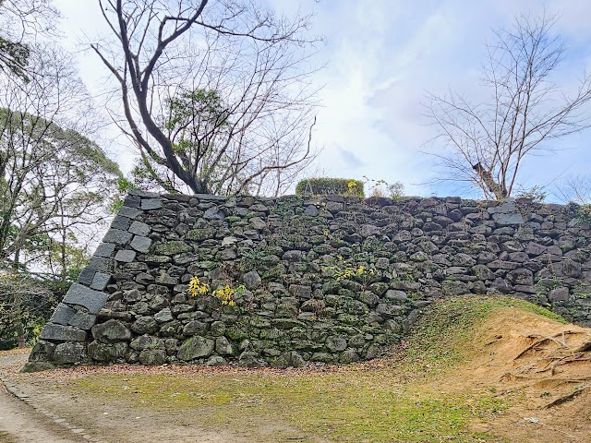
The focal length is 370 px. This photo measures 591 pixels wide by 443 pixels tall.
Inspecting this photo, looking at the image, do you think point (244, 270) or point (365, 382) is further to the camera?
point (244, 270)

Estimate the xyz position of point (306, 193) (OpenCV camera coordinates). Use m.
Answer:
(0.36, -0.69, 11.48)

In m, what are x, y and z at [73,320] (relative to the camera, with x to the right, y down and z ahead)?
(-4.60, 2.15, 7.69)

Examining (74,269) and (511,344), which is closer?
(511,344)

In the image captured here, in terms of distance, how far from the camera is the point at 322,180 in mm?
11785

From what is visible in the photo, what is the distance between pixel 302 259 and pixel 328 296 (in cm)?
121

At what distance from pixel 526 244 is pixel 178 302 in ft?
30.1

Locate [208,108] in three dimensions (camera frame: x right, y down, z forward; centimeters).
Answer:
(-297, -368, 1408)

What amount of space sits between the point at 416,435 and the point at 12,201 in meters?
15.9

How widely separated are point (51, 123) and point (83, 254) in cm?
512

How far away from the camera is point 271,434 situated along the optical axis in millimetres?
3479

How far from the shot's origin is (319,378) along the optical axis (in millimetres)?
6381

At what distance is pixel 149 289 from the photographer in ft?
27.6

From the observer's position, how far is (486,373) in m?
5.21

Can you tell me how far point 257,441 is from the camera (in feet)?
10.7

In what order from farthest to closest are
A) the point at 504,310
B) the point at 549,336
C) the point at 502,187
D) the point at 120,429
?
the point at 502,187 > the point at 504,310 > the point at 549,336 > the point at 120,429

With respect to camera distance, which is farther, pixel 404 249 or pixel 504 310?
pixel 404 249

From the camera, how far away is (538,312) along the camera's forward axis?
25.4 ft

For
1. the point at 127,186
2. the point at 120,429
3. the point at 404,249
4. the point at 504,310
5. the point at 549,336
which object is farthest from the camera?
the point at 127,186

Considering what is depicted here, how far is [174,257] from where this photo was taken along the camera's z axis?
29.3ft

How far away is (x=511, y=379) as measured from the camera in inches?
182

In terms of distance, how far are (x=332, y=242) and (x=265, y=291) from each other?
228 cm

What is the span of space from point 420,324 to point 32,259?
15211 millimetres
